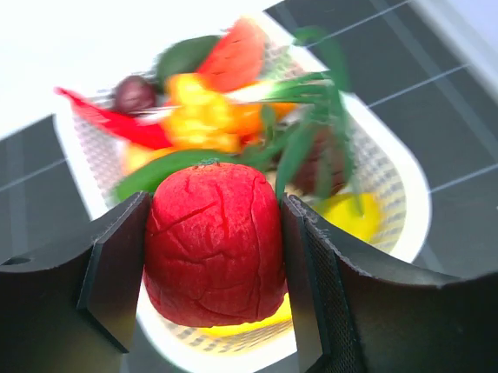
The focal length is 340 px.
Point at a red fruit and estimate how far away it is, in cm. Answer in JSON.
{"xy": [215, 272], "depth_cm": 10.9}
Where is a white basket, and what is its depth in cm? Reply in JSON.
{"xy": [388, 170], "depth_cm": 26.8}
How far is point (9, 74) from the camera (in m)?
0.436
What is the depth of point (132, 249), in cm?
8.6
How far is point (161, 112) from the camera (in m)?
0.373
